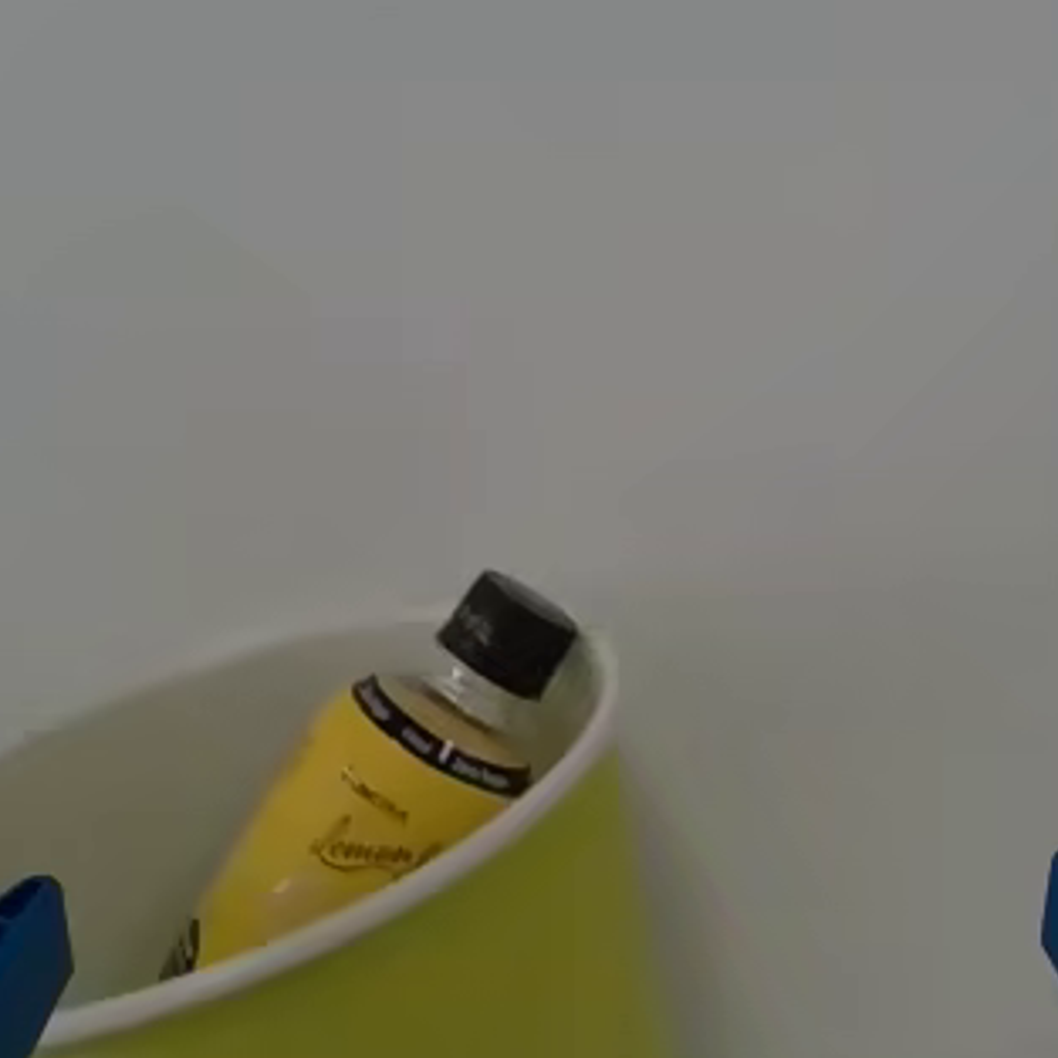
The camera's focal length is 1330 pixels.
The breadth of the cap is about 1.1 inches.
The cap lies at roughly 13.1 inches from the camera.
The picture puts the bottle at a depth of 12.5 inches.
